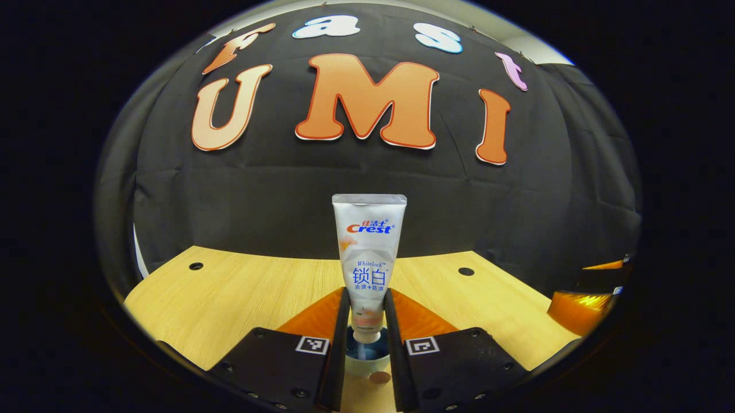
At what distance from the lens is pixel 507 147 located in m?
0.492

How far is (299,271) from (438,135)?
0.583 m

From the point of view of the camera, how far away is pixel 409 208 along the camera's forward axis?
0.518 meters

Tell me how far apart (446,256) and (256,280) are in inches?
23.76

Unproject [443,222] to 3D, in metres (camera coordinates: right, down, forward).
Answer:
(0.241, 0.045, 0.551)

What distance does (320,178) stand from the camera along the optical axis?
1.515 ft

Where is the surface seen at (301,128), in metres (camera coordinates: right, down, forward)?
(-0.169, -0.238, 0.407)

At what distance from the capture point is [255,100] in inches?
13.89

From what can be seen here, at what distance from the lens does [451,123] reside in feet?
1.453

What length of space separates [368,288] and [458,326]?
1.010ft

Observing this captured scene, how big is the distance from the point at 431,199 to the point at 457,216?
0.128m

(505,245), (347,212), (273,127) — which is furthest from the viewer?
(505,245)

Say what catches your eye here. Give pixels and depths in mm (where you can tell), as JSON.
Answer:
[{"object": "blue cup", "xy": [371, 361]}, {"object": "white toothpaste tube", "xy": [368, 252], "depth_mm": 110}]

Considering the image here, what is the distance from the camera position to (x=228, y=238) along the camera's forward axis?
0.472 metres

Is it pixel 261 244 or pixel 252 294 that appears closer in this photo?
pixel 252 294

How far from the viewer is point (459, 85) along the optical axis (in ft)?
1.315

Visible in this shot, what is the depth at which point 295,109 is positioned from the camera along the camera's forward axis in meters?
0.386

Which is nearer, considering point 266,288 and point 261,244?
point 266,288
